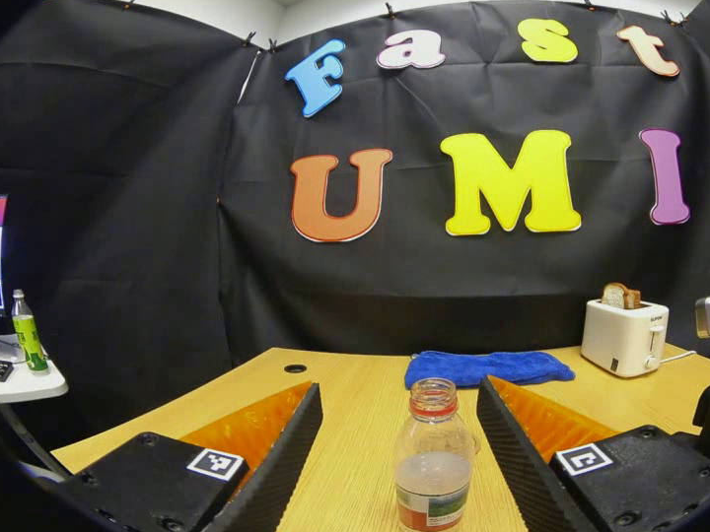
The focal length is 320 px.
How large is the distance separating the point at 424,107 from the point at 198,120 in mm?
723

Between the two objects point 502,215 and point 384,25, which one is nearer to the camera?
point 502,215

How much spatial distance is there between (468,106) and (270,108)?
658 millimetres

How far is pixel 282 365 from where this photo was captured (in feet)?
2.459

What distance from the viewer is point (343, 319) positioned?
793mm

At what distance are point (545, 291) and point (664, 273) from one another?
1.179ft

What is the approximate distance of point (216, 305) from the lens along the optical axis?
0.887m

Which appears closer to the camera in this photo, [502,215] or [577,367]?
[577,367]

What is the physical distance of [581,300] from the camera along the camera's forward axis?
2.014 feet

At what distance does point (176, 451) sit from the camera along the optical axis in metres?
0.075

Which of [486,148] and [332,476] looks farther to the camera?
[486,148]

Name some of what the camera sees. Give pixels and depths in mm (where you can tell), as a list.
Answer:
- water bottle (433, 459)
- table (356, 407): 542 mm

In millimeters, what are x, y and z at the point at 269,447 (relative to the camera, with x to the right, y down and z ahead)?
(-35, 78, 98)

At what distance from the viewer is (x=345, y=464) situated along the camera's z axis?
0.358m

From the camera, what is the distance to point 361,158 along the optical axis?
819 millimetres

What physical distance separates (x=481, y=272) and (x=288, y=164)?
2.142 feet

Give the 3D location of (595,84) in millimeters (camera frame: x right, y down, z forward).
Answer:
(665, -604, 558)

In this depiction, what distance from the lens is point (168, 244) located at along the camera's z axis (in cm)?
77.7
